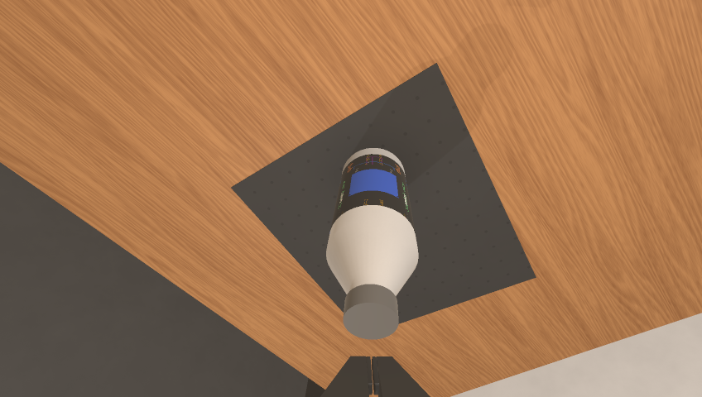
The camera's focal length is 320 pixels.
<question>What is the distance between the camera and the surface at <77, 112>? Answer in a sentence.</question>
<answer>Looking through the camera, the surface at <77, 112> is about 30.7 centimetres away.</answer>
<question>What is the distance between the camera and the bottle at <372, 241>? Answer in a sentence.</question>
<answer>Looking through the camera, the bottle at <372, 241> is about 19.4 centimetres away.</answer>
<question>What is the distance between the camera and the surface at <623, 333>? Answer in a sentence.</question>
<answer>Looking through the camera, the surface at <623, 333> is about 41.2 centimetres away.</answer>
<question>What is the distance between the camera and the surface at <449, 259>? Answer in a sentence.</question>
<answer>Looking through the camera, the surface at <449, 259> is about 36.7 centimetres away.</answer>
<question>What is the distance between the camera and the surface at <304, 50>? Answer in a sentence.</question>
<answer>Looking through the camera, the surface at <304, 50> is about 26.6 centimetres away.</answer>
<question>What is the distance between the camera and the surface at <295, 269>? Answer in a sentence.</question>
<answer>Looking through the camera, the surface at <295, 269> is about 39.3 centimetres away.</answer>
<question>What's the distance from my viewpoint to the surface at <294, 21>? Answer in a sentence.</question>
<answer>The distance between the camera and the surface at <294, 21> comes out to 25.5 centimetres.</answer>
